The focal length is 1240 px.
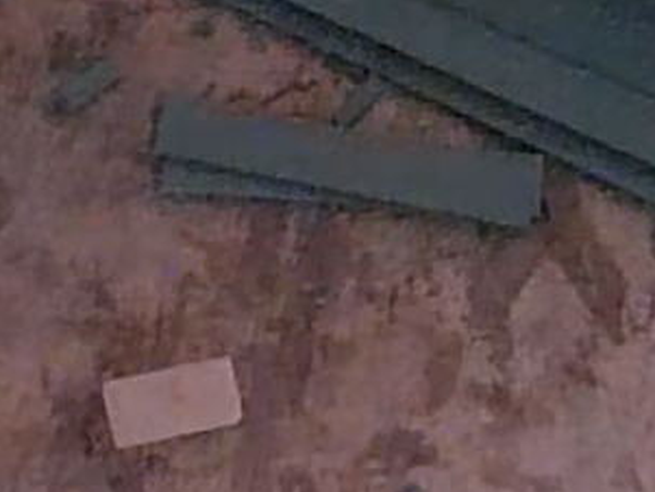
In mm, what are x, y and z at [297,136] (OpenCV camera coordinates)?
(-10, -35, 395)

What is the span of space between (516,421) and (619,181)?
8.3cm

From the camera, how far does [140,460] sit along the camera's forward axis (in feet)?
1.33

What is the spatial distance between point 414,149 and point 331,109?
0.03 meters

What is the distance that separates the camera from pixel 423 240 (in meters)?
0.40

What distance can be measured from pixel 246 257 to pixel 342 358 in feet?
0.15

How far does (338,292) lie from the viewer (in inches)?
15.70

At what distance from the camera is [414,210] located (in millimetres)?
395

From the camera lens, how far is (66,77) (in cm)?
40.0

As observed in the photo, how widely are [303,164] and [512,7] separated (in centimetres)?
8.3

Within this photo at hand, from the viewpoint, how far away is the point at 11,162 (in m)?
0.40

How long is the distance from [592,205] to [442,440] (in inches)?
3.50

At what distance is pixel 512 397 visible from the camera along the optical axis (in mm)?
398

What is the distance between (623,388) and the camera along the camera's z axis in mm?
394

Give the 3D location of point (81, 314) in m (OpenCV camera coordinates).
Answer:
(-0.080, 0.022, 0.406)

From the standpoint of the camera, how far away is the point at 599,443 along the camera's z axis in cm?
39.6

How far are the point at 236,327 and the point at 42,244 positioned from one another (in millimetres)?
69

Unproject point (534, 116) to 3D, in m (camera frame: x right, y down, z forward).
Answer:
(0.065, -0.041, 0.389)
